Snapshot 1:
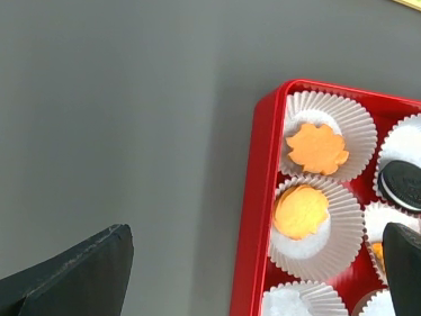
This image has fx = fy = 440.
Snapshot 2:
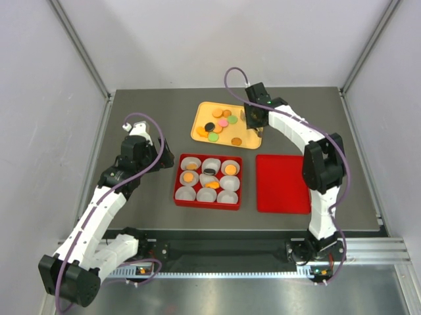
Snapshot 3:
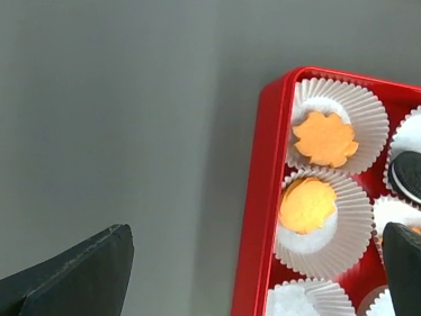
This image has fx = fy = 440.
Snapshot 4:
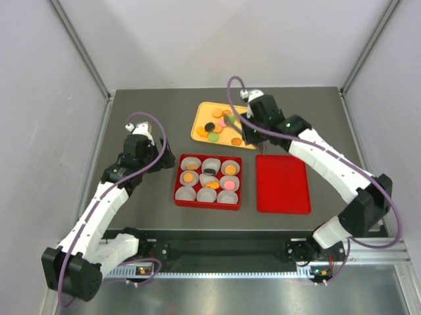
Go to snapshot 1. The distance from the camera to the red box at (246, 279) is 11 inches.
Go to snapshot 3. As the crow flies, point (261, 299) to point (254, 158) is 4 inches.
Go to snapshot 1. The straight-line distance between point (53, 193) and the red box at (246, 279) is 5 inches.
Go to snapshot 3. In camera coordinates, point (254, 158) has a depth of 12 inches.
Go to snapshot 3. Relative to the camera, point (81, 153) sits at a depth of 11 inches.
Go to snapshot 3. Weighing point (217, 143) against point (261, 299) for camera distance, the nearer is point (261, 299).
